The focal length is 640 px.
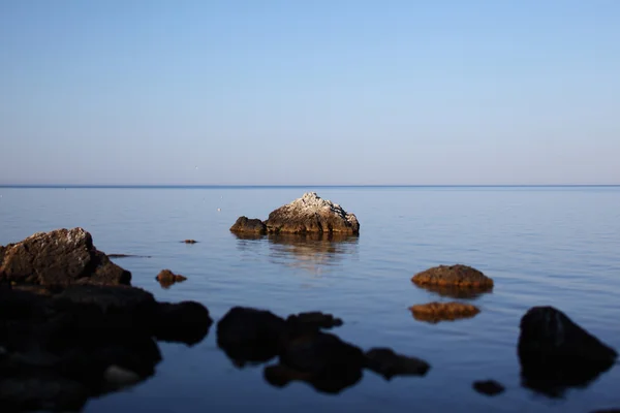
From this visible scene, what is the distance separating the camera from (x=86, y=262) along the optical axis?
2573cm

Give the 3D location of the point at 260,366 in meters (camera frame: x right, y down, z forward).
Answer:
(-1.21, 3.95, 15.72)

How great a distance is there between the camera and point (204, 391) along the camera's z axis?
14.0 meters

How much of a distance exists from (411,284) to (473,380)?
1291cm

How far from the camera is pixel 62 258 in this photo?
26.2m

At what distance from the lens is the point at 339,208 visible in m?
56.8

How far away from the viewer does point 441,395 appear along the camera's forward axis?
1370cm

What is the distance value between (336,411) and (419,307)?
382 inches

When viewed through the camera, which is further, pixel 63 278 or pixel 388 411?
pixel 63 278

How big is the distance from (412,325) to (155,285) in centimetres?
1216

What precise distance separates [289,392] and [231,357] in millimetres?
3069

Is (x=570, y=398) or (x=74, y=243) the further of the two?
(x=74, y=243)

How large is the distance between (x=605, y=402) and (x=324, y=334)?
6.43 m

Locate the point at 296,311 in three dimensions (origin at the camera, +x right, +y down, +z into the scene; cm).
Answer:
(-48, 364, 2206)

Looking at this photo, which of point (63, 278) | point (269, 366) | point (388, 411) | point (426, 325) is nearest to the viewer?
point (388, 411)

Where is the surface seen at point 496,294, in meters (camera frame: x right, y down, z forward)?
(7.40, 3.51, 25.20)

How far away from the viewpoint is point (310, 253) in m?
39.8

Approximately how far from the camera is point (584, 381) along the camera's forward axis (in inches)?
574

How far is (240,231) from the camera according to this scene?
54.8 metres

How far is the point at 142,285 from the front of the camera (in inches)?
1062

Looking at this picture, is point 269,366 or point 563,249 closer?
point 269,366

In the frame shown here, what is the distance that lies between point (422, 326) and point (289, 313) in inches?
181

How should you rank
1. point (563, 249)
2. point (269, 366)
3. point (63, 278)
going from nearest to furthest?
point (269, 366) → point (63, 278) → point (563, 249)
